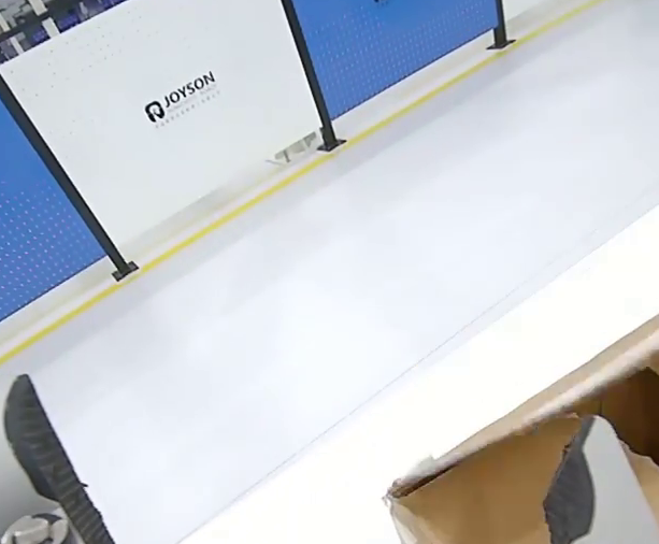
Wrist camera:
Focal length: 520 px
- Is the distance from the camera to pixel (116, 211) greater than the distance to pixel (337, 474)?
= Yes
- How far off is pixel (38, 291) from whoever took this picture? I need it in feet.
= 8.8
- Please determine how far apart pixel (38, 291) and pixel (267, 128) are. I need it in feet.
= 5.0
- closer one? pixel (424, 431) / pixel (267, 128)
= pixel (424, 431)
